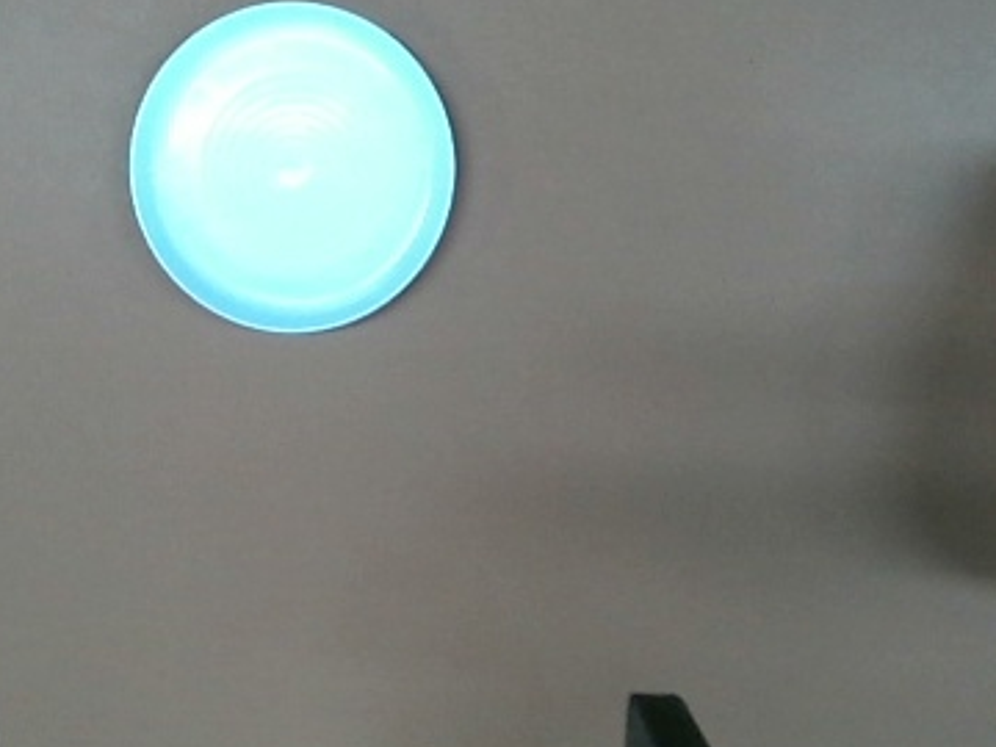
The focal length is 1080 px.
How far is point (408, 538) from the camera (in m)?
0.652
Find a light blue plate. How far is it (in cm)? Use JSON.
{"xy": [291, 156], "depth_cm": 61.4}
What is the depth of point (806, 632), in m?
0.645
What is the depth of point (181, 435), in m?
0.652
